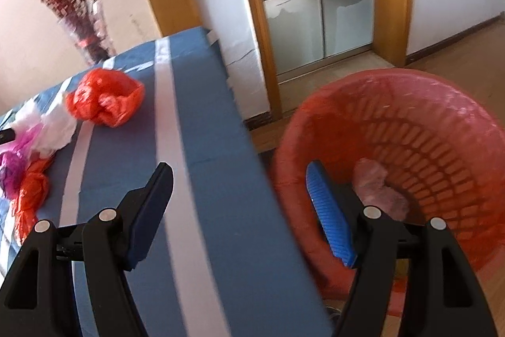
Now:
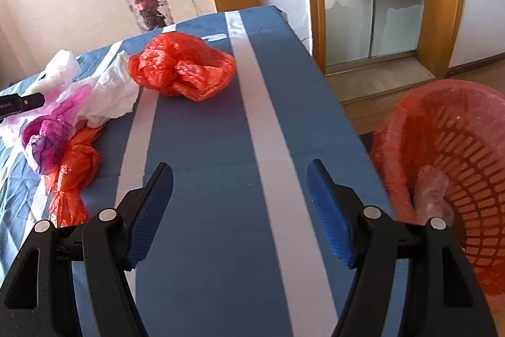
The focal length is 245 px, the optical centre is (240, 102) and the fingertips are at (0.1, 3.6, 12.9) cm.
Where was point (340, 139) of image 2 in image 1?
[234, 148]
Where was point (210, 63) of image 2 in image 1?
[125, 93]
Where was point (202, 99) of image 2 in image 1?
[117, 125]
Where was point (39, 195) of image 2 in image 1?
[9, 218]
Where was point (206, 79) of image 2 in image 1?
[119, 108]
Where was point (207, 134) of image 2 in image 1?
[125, 155]
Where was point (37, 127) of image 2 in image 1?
[0, 160]
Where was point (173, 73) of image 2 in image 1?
[98, 105]
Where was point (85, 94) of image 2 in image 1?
[37, 130]
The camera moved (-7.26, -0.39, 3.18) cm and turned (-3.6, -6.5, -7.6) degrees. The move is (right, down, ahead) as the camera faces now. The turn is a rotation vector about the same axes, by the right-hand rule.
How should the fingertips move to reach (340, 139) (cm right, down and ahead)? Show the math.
In image 1: (234, 148)
Lens distortion: too large to triangulate
Estimated depth ≈ 19.8 cm
Right of the camera ≈ 8.7 cm
Down from the camera ≈ 3.2 cm
Offset = (right, down, depth) - fingertips = (8.7, 3.2, 19.8) - (0.1, 3.6, 12.9) = (8.6, -0.4, 6.9) cm
If I closed now, would that point be between the fingertips? no
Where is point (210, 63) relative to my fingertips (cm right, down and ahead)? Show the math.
In image 1: (125, 93)
Lens distortion: too large to triangulate
Estimated depth ≈ 26.7 cm
Right of the camera = (x - centre x) × depth / focal length = (210 - 240) × 26.7 / 245 = -3.3 cm
Down from the camera = (y - centre y) × depth / focal length = (63 - 102) × 26.7 / 245 = -4.3 cm
Offset = (right, down, depth) - fingertips = (-3.3, -4.3, 26.7) - (0.1, 3.6, 12.9) = (-3.4, -7.9, 13.8) cm
If I closed now, would that point be between the fingertips? no
